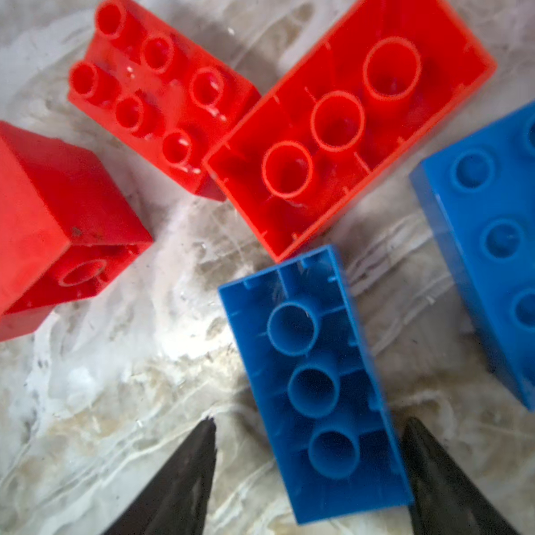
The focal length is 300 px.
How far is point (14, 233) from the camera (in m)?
0.08
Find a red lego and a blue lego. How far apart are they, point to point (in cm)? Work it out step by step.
Red lego: at (150, 86), depth ≈ 8.4 cm
Blue lego: at (525, 236), depth ≈ 7.2 cm
Difference in the image plane ≈ 10.4 cm
Depth difference = 8.4 − 7.2 = 1.2 cm
Distance = √(difference in the image plane² + depth difference²) = √(10.4² + 1.2²) = 10.5 cm
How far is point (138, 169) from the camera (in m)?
0.11
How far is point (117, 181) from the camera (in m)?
0.11
